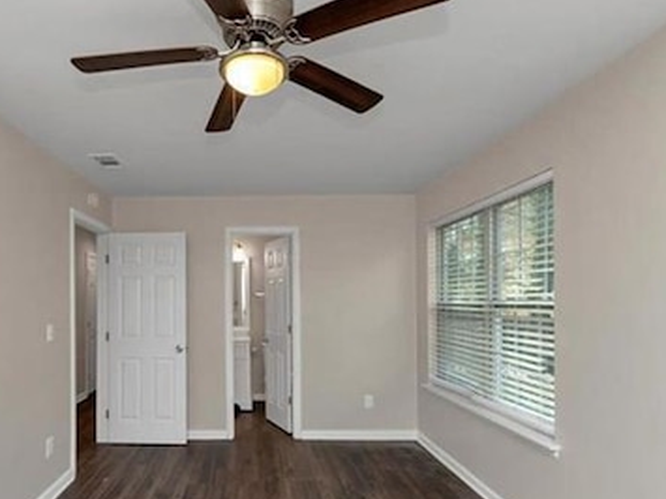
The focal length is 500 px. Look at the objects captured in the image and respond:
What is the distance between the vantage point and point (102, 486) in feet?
10.8

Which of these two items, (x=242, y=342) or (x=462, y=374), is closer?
(x=462, y=374)

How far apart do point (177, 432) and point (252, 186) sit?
237 centimetres

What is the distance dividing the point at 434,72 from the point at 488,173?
132 cm

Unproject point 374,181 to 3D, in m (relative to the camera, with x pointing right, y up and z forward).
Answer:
(0.31, 0.56, 4.42)

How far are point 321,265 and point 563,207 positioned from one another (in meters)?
2.52

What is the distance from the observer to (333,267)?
16.1 feet

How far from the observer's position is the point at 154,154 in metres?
3.35

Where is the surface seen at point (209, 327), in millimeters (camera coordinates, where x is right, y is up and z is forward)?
(-1226, -766, 4711)

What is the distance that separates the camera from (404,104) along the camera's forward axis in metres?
2.76

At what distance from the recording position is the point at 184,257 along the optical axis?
457 cm

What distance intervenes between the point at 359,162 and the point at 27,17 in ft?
8.01

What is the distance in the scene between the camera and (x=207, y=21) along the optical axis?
1.85 meters

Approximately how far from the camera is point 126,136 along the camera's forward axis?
2956 mm

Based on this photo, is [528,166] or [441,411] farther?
[441,411]

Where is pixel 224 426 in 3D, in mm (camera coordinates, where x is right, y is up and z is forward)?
(-1069, -1722, 4620)

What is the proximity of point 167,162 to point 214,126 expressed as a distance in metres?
1.64

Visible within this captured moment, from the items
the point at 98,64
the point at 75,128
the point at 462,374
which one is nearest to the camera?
the point at 98,64

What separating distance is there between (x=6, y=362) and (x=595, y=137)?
3.19m

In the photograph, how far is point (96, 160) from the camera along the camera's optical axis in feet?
11.1

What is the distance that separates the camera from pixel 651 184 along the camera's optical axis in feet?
7.21

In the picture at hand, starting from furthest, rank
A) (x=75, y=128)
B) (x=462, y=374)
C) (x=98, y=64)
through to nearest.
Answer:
1. (x=462, y=374)
2. (x=75, y=128)
3. (x=98, y=64)

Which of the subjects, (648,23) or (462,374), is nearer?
(648,23)
